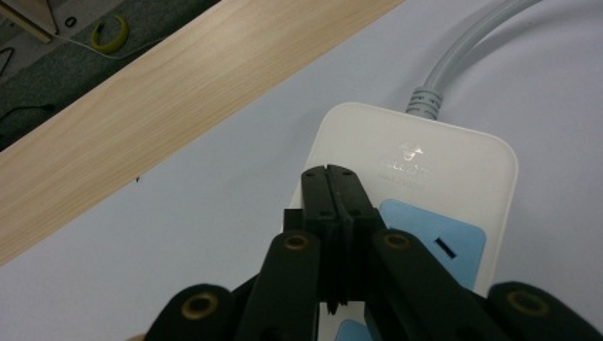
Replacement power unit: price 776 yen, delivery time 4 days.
what depth is the white power strip at (454, 166) at
(Unit: centimetres) Answer: 11 cm
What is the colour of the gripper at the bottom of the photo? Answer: Black
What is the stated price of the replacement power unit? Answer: 776 yen
The surface at (477, 240) or the surface at (125, 30), farther from camera? Answer: The surface at (125, 30)
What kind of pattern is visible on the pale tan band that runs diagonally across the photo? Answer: Wood grain
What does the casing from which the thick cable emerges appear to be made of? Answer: The casing appears to be made of plastic.
Check which of the surface at (356, 145) and the surface at (100, 171) is farther from the camera. Answer: The surface at (100, 171)
When you look at this photo, can you tell me which of the two, the surface at (495, 301) or the surface at (128, 164), is positioned farther away from the camera that took it? Answer: The surface at (128, 164)
